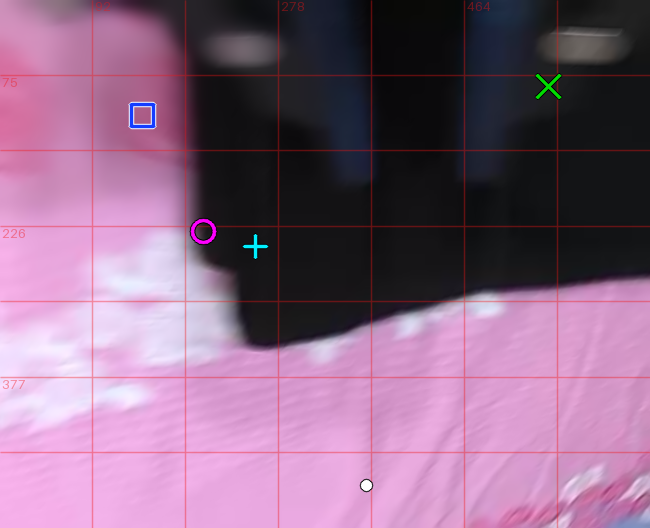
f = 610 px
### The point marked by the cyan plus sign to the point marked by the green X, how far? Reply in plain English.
Close to 128 mm.

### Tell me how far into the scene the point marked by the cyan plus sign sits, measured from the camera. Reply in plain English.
Around 198 mm.

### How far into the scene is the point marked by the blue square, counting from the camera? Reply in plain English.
It's roughly 175 mm from the lens.

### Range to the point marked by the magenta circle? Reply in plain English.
The depth is 199 mm.

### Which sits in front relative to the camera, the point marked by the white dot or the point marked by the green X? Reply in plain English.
The point marked by the green X is nearer.

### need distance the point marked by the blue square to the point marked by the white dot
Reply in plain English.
Somewhere around 207 mm.

